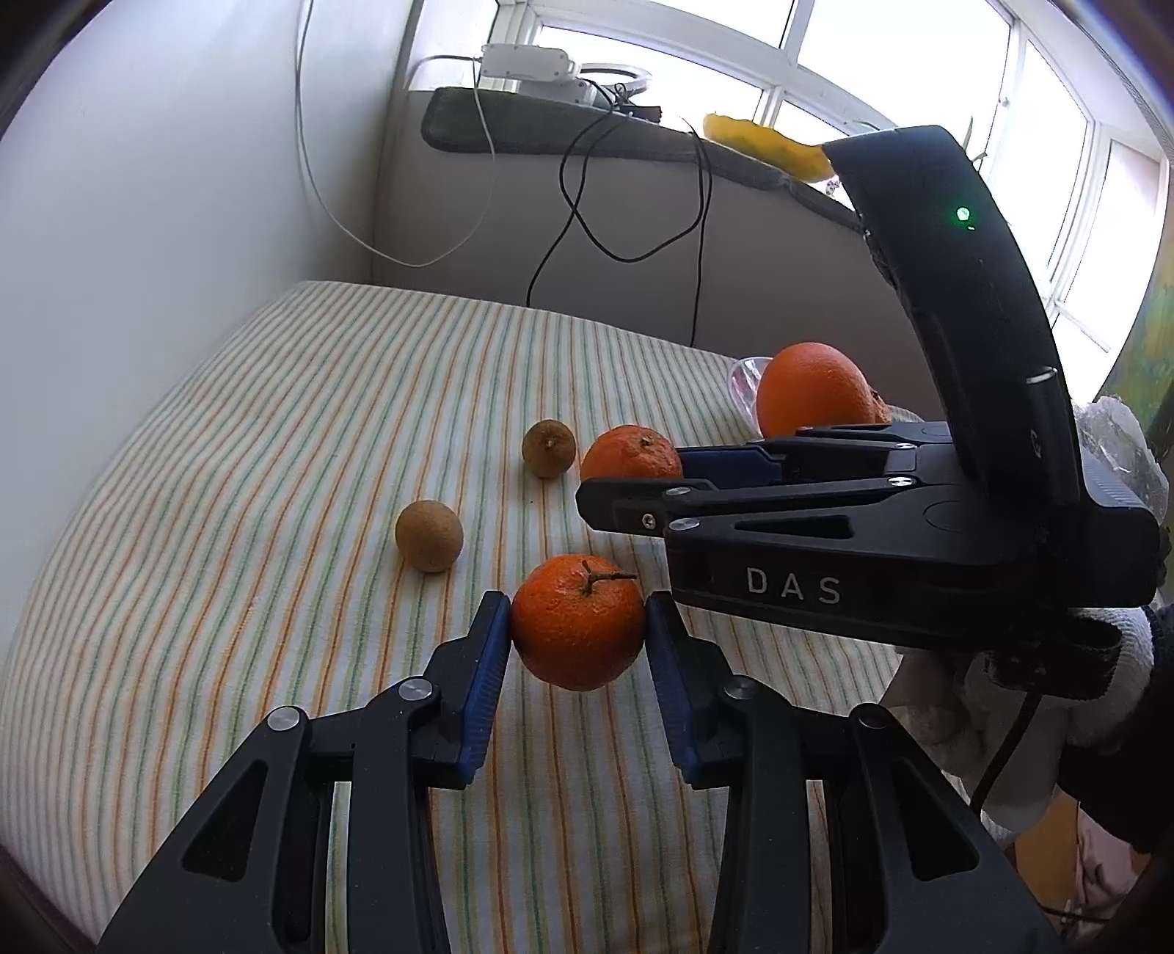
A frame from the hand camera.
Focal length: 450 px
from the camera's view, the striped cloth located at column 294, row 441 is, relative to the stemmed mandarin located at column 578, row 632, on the left.
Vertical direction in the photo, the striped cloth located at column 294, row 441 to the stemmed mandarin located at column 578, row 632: down.
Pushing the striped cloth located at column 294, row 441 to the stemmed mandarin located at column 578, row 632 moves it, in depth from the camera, closer
